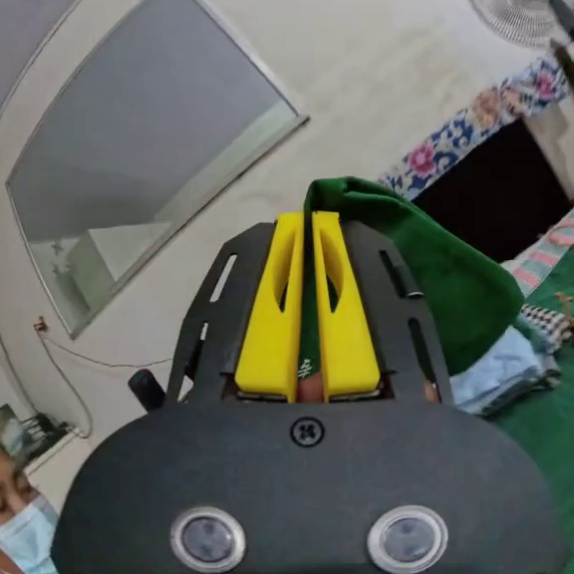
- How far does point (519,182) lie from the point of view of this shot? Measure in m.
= 0.824
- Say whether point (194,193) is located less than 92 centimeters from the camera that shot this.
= No.
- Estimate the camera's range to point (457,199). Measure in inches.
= 35.4
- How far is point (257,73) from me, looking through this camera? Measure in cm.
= 102.2
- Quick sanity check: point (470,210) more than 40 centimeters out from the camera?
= Yes.
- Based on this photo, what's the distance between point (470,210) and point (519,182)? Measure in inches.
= 10.4
